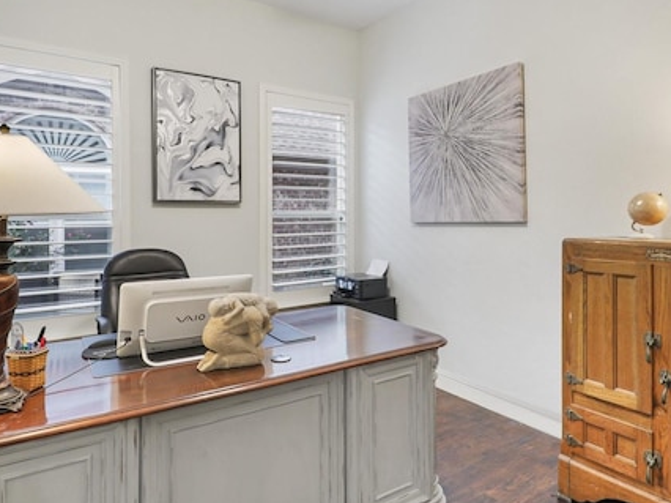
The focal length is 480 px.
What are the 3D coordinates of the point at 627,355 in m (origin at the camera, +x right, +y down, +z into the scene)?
(1.25, 0.44, 2.09)

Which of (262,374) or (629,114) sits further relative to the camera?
(629,114)

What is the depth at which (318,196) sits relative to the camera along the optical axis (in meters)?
4.22

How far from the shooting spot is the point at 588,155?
2693 millimetres

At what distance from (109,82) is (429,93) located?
2.28 m

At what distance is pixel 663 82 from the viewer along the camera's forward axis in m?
2.34

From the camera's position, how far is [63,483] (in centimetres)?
142

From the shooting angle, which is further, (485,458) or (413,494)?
(485,458)

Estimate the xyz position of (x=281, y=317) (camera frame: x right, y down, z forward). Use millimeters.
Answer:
(-274, 325, 2490)

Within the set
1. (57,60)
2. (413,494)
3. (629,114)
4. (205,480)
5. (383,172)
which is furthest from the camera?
(383,172)

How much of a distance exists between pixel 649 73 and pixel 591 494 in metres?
2.06

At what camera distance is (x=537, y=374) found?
3059 millimetres

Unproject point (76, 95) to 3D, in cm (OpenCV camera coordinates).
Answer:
(-167, -102, 305)

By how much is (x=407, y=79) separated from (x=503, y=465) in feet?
9.23

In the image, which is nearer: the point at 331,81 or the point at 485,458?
the point at 485,458

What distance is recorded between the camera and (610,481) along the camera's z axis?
2172 mm

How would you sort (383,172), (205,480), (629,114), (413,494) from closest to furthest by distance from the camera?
(205,480) → (413,494) → (629,114) → (383,172)

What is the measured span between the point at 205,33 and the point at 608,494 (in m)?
3.69

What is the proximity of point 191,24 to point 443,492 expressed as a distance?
11.1 ft

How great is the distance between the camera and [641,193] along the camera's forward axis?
2.36m

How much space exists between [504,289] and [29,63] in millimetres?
3314

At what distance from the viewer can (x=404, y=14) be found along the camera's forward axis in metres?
3.79

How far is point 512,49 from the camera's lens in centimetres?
303
